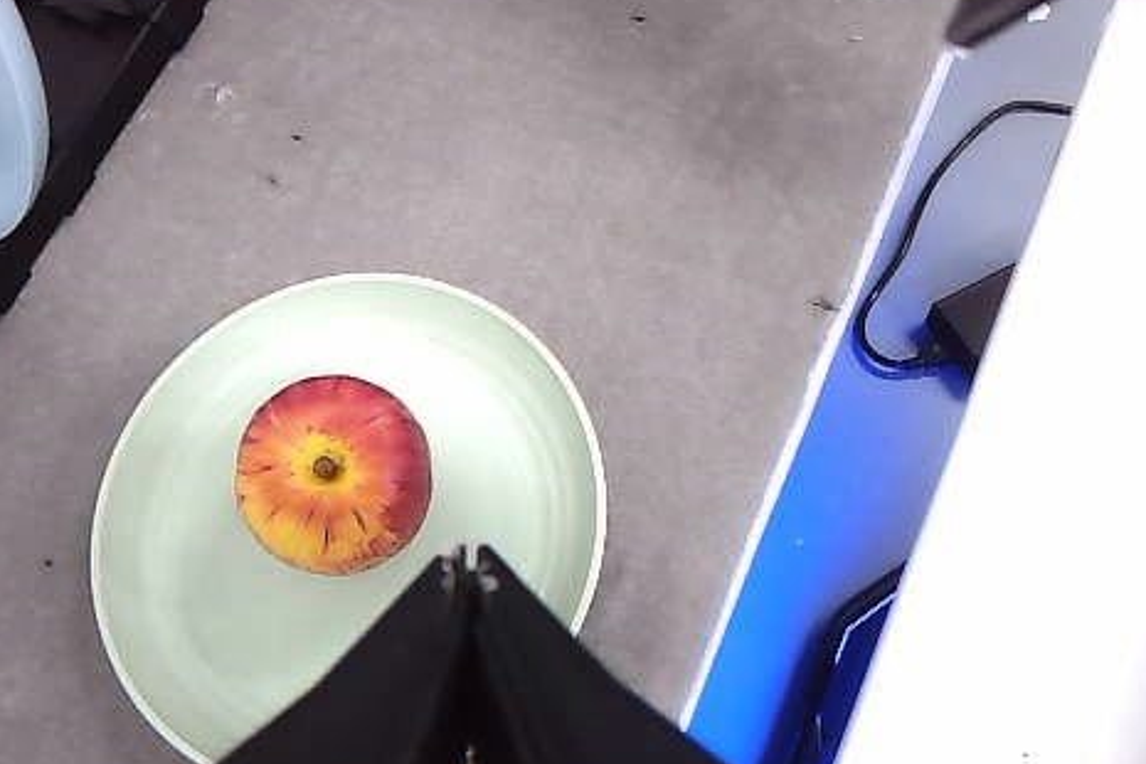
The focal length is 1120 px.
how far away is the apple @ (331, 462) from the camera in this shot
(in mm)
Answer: 407
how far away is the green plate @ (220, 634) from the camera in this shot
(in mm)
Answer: 441
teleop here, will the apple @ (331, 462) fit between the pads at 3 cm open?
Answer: Nope.
